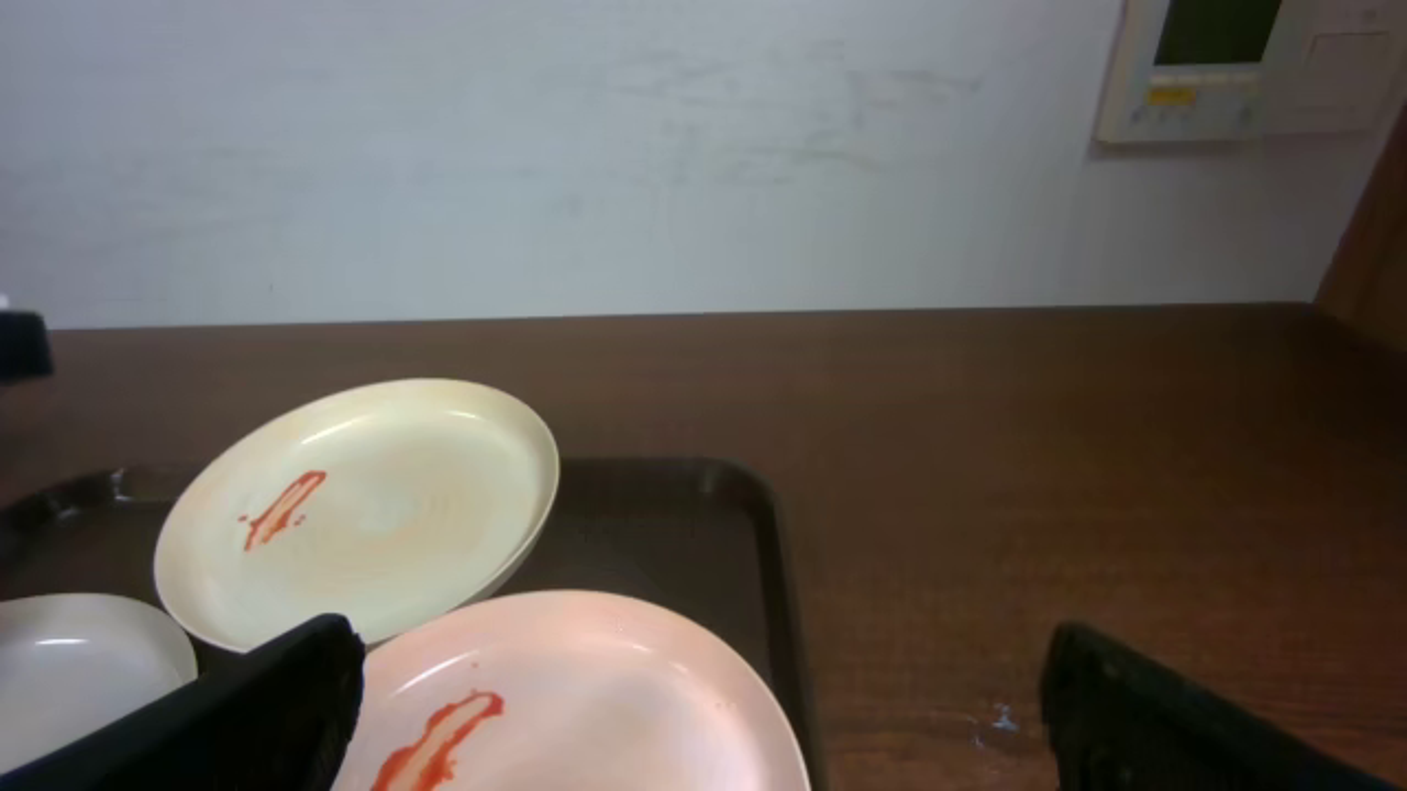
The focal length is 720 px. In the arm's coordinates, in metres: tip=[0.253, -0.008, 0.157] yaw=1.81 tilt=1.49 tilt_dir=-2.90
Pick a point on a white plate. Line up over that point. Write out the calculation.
White plate: pixel (363, 515)
Where the gripper would land: below the picture
Gap right in the picture ≈ -0.179 m
Gap up in the picture ≈ 0.222 m
Picture right, in the arm's axes = (cos(yaw), sin(yaw)) = (cos(1.81), sin(1.81)) = (-0.237, 0.972)
Picture up, in the arm's axes = (-sin(yaw), cos(yaw)) = (-0.972, -0.237)
Move = gap right × picture right + gap up × picture up = -0.179 × (-0.237, 0.972) + 0.222 × (-0.972, -0.237) = (-0.173, -0.227) m
Goal = tip + move = (0.253, -0.008) + (-0.173, -0.227) = (0.080, -0.235) m
Length of the move = √((-0.173)² + (-0.227)²) = 0.285 m
Lined up before moving (within 0.02 m)? 0.285 ≥ 0.02, so no
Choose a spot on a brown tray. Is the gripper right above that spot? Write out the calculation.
Brown tray: pixel (662, 535)
Where the gripper would land: below the picture
Gap right in the picture ≈ -0.024 m
Gap up in the picture ≈ 0.222 m
Picture right, in the arm's axes = (cos(yaw), sin(yaw)) = (cos(1.81), sin(1.81)) = (-0.237, 0.972)
Picture up, in the arm's axes = (-sin(yaw), cos(yaw)) = (-0.972, -0.237)
Move = gap right × picture right + gap up × picture up = -0.024 × (-0.237, 0.972) + 0.222 × (-0.972, -0.237) = (-0.210, -0.076) m
Goal = tip + move = (0.253, -0.008) + (-0.210, -0.076) = (0.043, -0.084) m
Length of the move = √((-0.210)² + (-0.076)²) = 0.223 m
Lined up (within 0.02 m)? 0.223 ≥ 0.02, so no
